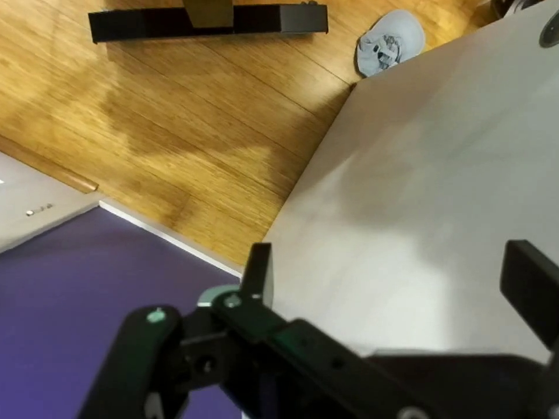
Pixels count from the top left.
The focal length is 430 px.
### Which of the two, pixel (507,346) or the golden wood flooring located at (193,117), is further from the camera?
Looks like the golden wood flooring located at (193,117).

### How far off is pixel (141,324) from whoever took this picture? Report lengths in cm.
That's 10.7 cm.

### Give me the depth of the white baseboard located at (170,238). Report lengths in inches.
It's roughly 48.0 in from the lens.

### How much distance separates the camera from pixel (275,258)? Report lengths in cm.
Roughly 103.7 cm from the viewpoint.

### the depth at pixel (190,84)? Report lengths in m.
Approximately 1.205 m.

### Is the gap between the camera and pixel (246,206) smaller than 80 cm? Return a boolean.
false

